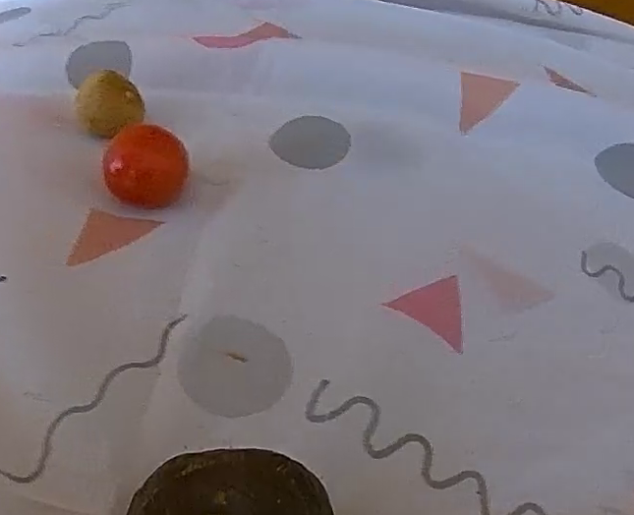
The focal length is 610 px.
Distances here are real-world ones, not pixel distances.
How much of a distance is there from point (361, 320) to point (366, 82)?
11.9 cm

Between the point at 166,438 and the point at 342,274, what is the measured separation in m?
0.074

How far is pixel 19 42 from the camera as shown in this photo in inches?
11.23

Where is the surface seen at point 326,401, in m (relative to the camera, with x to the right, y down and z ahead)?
(0.003, 0.036, 0.149)

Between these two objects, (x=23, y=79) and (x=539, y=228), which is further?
(x=23, y=79)

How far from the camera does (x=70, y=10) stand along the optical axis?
31.5 cm

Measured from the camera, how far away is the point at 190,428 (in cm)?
13.7

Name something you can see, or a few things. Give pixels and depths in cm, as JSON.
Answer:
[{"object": "red fruit", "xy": [145, 165], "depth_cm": 18.5}, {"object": "tan fruit", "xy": [109, 101], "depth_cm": 21.3}]

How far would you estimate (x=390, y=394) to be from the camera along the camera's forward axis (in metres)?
0.153

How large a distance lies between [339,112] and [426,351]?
11.7 cm

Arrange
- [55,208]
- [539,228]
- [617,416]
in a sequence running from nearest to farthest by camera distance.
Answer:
[617,416], [55,208], [539,228]

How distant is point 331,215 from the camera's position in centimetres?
20.1

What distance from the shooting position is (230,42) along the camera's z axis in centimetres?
24.4

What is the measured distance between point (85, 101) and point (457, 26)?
21.3 cm

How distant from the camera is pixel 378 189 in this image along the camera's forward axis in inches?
8.39

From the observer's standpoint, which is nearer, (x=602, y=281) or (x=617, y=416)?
(x=617, y=416)

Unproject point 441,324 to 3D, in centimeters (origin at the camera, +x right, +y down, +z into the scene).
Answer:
(3.6, 1.9, 17.2)

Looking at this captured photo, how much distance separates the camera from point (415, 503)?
0.130 metres
